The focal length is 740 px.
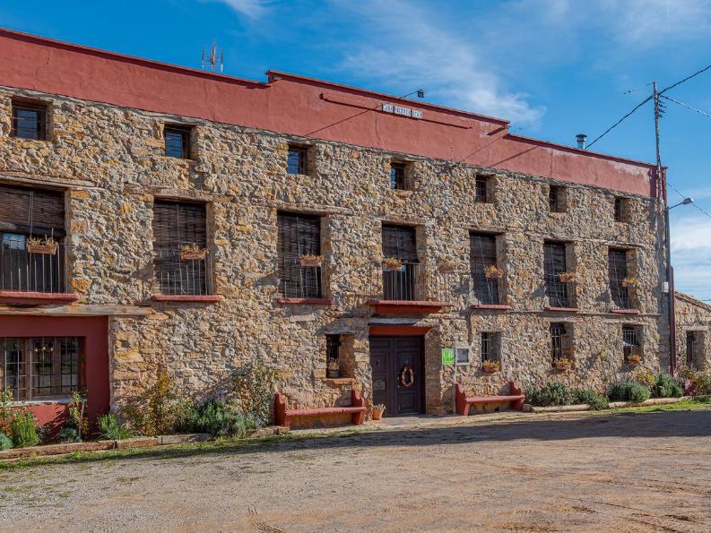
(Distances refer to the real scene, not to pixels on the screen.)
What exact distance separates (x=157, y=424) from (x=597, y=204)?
14.8 metres

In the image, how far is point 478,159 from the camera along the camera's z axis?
20.0m

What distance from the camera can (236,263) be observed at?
1570 cm

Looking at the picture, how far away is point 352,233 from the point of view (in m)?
17.5

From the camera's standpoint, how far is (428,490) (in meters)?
8.58

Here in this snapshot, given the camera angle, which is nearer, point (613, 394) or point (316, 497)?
point (316, 497)

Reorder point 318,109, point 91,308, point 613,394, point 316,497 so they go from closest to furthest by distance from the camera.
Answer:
1. point 316,497
2. point 91,308
3. point 318,109
4. point 613,394

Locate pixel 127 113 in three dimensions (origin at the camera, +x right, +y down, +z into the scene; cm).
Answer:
(-451, -304, 1473)

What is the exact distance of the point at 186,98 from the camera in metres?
15.5

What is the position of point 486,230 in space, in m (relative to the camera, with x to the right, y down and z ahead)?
(3.51, -0.96, 19.76)

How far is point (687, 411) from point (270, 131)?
41.4 ft

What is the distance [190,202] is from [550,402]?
36.1ft

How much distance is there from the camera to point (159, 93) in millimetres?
15180

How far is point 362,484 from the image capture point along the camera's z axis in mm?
9109

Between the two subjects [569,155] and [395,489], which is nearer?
[395,489]

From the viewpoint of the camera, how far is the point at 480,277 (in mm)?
19748

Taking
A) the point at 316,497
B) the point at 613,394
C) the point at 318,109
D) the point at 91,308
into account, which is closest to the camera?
the point at 316,497

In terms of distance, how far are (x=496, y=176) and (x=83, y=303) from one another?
11.5 metres

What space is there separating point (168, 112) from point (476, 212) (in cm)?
853

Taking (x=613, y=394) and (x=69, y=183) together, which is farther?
(x=613, y=394)

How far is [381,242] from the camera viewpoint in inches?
705

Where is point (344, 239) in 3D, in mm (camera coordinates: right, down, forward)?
(-250, -630, 17303)

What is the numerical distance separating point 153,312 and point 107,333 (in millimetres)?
950
